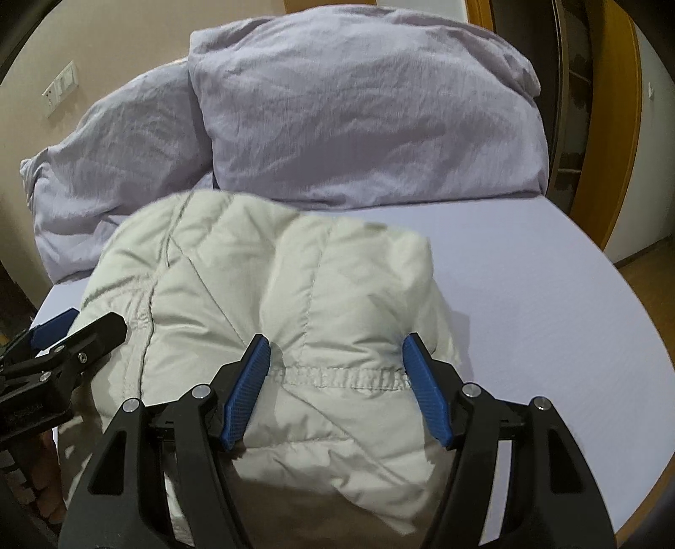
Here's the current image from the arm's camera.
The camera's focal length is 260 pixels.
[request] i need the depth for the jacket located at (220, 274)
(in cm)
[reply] 12.6cm.
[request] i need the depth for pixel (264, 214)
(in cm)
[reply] 15.3cm.
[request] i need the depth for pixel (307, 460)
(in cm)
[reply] 7.6cm.
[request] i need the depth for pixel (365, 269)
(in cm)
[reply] 12.3cm.
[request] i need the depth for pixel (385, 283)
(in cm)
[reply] 11.8cm.
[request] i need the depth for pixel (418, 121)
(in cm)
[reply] 27.8cm.
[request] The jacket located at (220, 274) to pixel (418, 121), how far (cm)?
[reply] 29.6cm.
